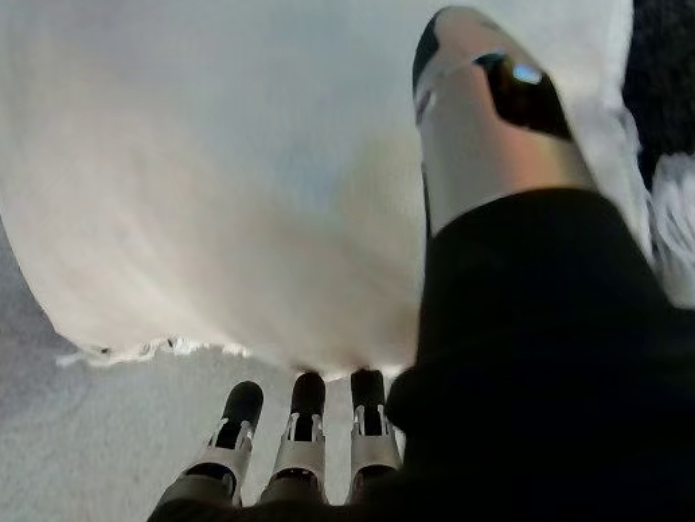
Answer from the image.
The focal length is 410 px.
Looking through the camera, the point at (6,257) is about 30 centimeters away.
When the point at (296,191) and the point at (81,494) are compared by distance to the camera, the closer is the point at (296,191).
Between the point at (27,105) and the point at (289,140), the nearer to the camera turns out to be the point at (289,140).
